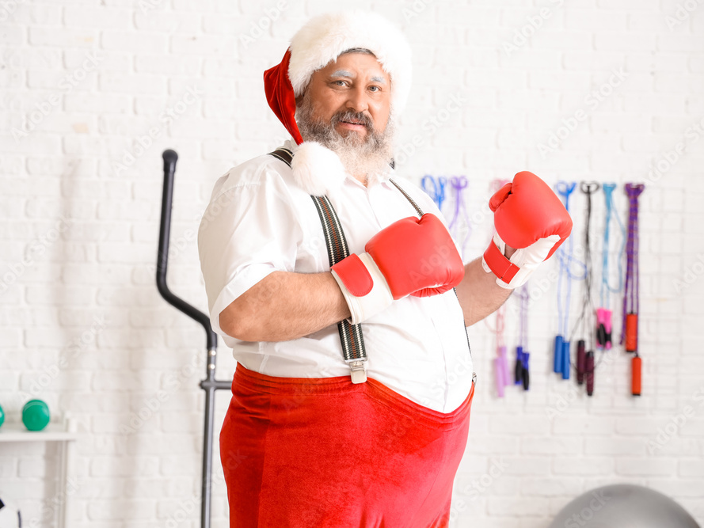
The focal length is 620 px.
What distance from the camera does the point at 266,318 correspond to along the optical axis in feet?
3.58

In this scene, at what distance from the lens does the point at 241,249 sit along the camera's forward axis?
1.12 meters

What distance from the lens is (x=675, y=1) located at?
2.50 meters

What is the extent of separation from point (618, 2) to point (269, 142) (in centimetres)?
152

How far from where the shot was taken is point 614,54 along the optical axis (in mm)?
2498

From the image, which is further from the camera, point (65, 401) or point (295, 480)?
point (65, 401)

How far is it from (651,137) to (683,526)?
148 cm

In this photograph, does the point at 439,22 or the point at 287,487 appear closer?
the point at 287,487

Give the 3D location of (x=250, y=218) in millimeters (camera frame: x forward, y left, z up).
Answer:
(1155, 187, 85)

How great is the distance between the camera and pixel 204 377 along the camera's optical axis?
2424 mm

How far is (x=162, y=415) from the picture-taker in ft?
7.89

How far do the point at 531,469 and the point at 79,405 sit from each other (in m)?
1.79

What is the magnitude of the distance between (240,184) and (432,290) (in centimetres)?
43

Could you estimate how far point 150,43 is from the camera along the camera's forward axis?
2383mm

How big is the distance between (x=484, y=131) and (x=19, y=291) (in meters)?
1.89

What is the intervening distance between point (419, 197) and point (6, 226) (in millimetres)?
1662

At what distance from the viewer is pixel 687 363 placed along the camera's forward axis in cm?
252

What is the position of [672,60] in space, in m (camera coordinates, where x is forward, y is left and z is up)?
(2.51, -1.31, 0.83)

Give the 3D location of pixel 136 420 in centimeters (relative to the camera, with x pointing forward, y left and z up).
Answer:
(240, 83, -60)

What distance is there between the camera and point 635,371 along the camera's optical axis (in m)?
2.45

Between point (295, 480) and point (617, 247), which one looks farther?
point (617, 247)
